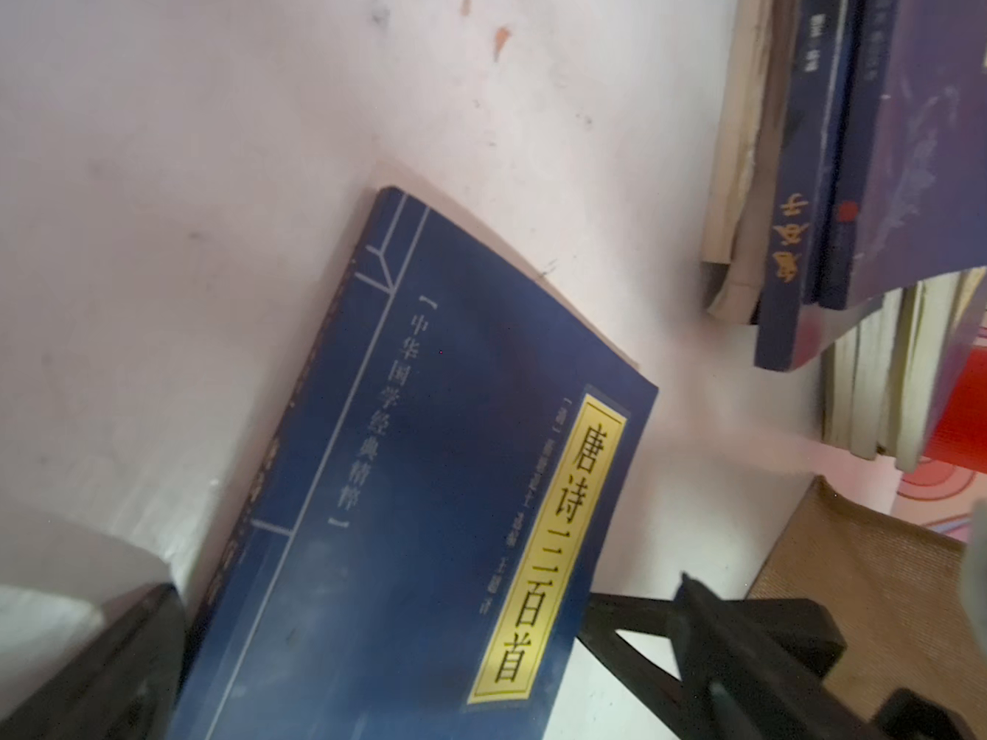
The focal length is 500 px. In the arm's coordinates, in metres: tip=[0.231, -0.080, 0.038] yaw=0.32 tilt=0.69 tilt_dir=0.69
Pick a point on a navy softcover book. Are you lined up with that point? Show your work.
Navy softcover book: at (391, 618)
Spot straight below the gripper: (353, 541)
Error right in the image ≈ 0.011 m
Error up in the image ≈ -0.025 m
Image right, in the arm's axes = (cos(yaw), sin(yaw)) = (cos(0.32), sin(0.32)) = (0.949, 0.315)
Image up, in the arm's axes = (-sin(yaw), cos(yaw)) = (-0.315, 0.949)
Move = error right × image right + error up × image up = 0.011 × (0.949, 0.315) + (-0.025) × (-0.315, 0.949) = (0.018, -0.020) m
Target = tip + move = (0.231, -0.080) + (0.018, -0.020) = (0.249, -0.100) m
Length of the move = √(0.018² + (-0.020)²) = 0.027 m
Lined up (within 0.02 m)? 0.027 ≥ 0.02, so no
